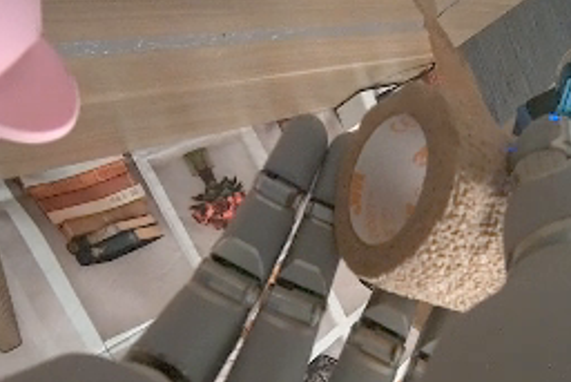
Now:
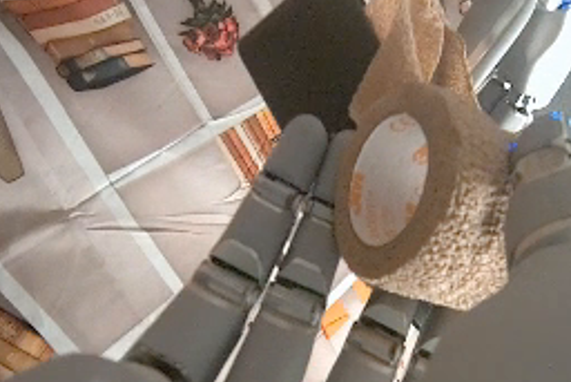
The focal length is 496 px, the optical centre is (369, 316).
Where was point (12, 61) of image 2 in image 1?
[25, 241]
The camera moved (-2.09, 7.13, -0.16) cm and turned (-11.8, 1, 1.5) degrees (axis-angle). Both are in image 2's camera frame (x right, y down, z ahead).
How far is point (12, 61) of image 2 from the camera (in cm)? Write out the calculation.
Match in image 1: (25, 241)
Lens distortion: small, but non-square pixels can throw off triangulation
Depth ≈ 53.5 cm
